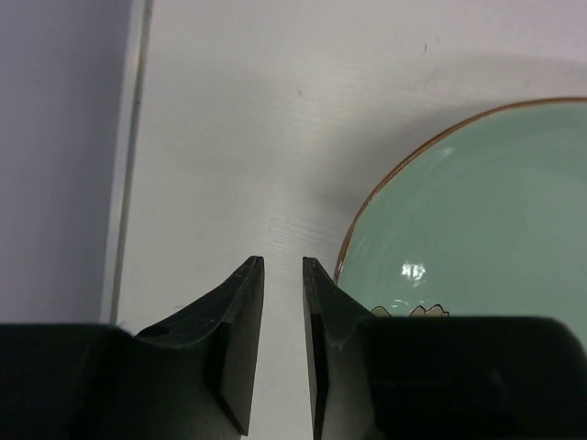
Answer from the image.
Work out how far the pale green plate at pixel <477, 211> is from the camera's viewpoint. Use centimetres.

21.0cm

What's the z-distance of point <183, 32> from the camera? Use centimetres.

22.0cm

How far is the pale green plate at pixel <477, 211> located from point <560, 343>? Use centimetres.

19.6cm

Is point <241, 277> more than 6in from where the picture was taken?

nope

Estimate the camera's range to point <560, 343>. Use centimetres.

3.3cm

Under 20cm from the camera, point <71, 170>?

nope

